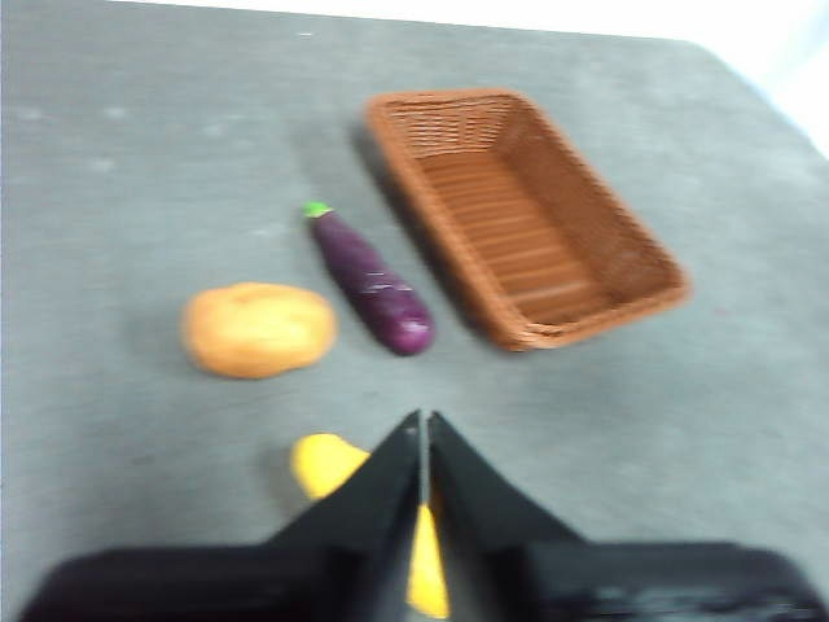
Should the robot plan a narrower path for the yellow vegetable @ x=242, y=329 than for the wicker basket @ x=553, y=264?
yes
If you trim the photo inward from its right edge, which gets cut off first, the yellow vegetable @ x=242, y=329 or the dark purple vegetable @ x=390, y=307?
the dark purple vegetable
Spin the picture half a turn in its own plane. Which side of the dark purple vegetable @ x=390, y=307 is the yellow vegetable @ x=242, y=329 on then, left or right?
right
If the camera can't move and both are equally far away, which of the dark purple vegetable @ x=390, y=307 or the wicker basket @ x=553, y=264 would need a more telephoto setting to fill the picture?
the dark purple vegetable
